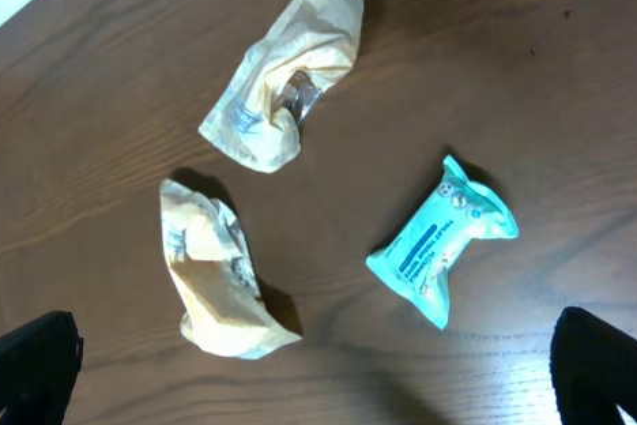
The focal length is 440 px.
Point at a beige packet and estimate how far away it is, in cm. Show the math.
Pixel: (227, 323)
Edge pixels: (161, 185), (253, 358)
Size in pixels = √((253 − 161)² + (358 − 185)²) = 196 px
Physical size ≈ 20.8 cm
Depth = focal length × physical size ÷ size in pixels = 440 × 20.8 ÷ 196 = 46.7 cm
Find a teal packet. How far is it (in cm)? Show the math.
Pixel: (464, 214)
Edge pixels: (402, 296), (488, 188)
Size in pixels = √((488 − 402)² + (296 − 188)²) = 138 px
Physical size ≈ 11.3 cm
Depth = focal length × physical size ÷ size in pixels = 440 × 11.3 ÷ 138 = 36.0 cm
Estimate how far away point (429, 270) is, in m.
0.352
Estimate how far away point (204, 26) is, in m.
0.520
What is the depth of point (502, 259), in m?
0.373
